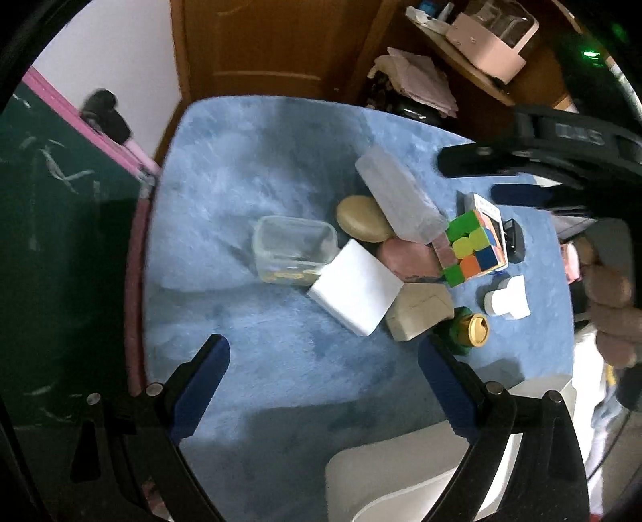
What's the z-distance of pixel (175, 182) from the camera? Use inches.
Approximately 8.0 inches.
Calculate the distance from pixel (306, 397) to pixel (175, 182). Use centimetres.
Approximately 23.1 centimetres.
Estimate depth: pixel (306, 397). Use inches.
Approximately 7.2 inches.
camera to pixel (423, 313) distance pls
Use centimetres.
Approximately 19.6 centimetres.
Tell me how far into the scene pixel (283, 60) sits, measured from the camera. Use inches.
Approximately 33.0 inches.
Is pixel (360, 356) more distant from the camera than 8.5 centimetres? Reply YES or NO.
YES.
